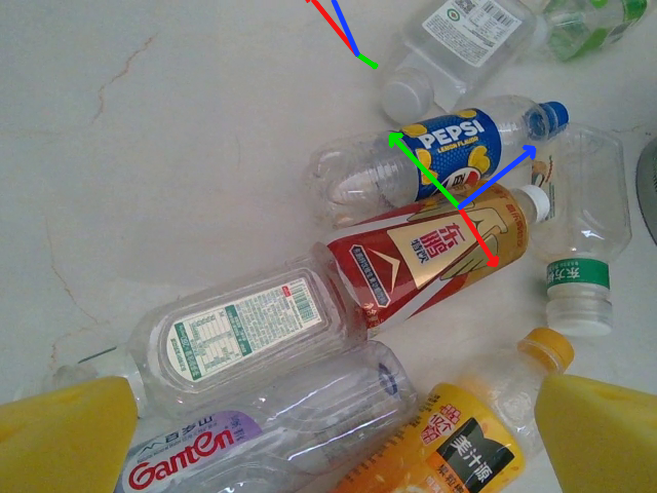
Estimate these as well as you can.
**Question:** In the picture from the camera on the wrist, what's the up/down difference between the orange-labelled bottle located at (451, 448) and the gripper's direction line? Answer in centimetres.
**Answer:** down: 11.2

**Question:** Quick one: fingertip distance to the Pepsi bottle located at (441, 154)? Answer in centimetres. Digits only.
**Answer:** 21.4

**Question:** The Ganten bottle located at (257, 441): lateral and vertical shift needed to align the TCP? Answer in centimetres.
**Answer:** left: 3.7, then down: 9.9

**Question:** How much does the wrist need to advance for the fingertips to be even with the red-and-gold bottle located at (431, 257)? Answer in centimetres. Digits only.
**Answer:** 13.8

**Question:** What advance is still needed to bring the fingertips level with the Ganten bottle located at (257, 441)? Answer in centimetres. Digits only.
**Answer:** 6.6

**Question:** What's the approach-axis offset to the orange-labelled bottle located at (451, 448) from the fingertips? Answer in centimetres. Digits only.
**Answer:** 7.3

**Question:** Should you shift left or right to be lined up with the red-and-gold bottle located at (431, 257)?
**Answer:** right

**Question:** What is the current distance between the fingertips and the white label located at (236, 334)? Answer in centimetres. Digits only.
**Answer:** 11.9

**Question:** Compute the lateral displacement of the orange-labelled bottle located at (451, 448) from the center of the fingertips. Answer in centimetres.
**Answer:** right: 6.1

